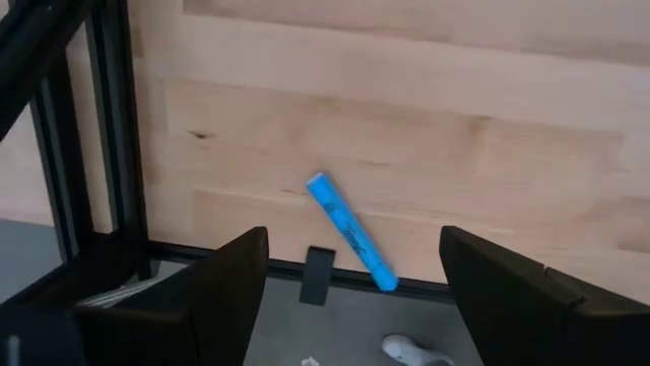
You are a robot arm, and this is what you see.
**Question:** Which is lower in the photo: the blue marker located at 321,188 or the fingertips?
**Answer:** The fingertips are lower in the photo.

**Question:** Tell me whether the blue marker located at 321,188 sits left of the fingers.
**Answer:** Yes.

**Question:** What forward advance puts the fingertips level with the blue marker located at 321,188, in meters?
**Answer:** Counting only the direction the gripper points, the blue marker located at 321,188 is ahead of the jaw tips by 0.164m.

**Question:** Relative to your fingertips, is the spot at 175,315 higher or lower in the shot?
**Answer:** In the shot, the spot at 175,315 appears lower than the fingertips.

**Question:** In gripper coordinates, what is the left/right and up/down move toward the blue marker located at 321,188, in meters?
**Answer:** Aligning the claw with the blue marker located at 321,188 in the gripper's own frame takes 0.016m left and 0.041m down.

